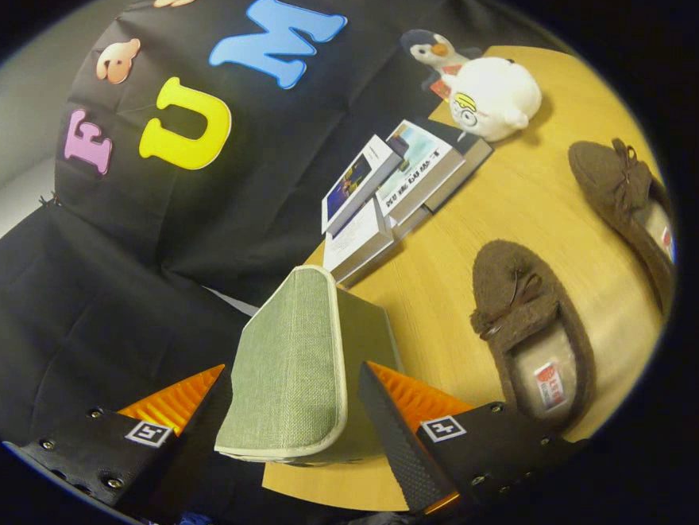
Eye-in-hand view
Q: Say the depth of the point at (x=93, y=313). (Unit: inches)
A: 21.5 inches.
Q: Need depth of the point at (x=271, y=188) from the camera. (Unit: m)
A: 0.746 meters.
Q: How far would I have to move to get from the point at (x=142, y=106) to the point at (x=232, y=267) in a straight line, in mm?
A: 790 millimeters.
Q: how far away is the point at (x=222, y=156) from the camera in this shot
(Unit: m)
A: 0.659 meters.
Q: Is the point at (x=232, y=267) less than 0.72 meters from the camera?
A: No.
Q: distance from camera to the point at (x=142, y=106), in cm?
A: 48.5 centimeters.
